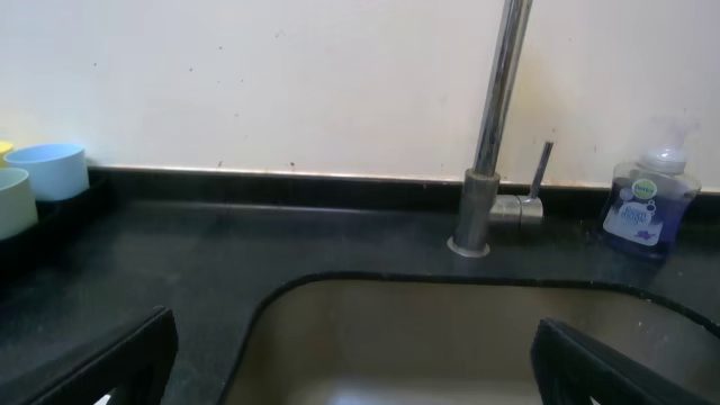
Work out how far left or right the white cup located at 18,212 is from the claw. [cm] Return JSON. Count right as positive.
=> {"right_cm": -34.5}
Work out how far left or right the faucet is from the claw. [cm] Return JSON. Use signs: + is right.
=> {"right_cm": 13.2}
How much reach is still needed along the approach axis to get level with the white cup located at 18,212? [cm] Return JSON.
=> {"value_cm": 24.0}
